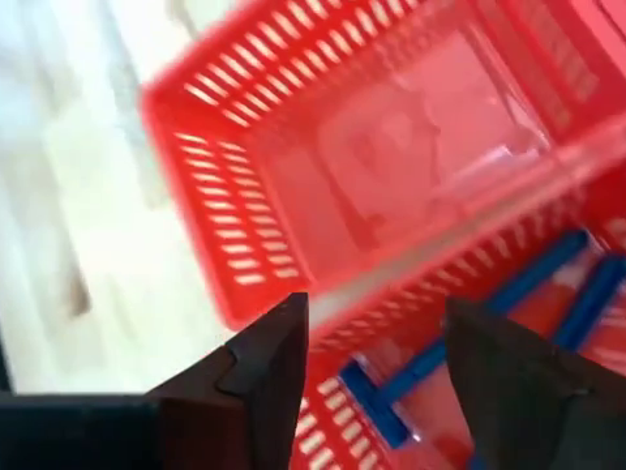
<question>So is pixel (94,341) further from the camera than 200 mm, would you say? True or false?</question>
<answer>true</answer>
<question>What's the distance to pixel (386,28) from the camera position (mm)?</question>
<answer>roughly 185 mm</answer>
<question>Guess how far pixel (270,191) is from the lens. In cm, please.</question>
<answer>roughly 21.1 cm</answer>
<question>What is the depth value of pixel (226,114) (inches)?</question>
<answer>roughly 7.9 in</answer>
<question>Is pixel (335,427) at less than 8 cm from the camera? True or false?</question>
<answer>false</answer>
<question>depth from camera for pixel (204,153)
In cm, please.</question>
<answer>roughly 18.9 cm</answer>
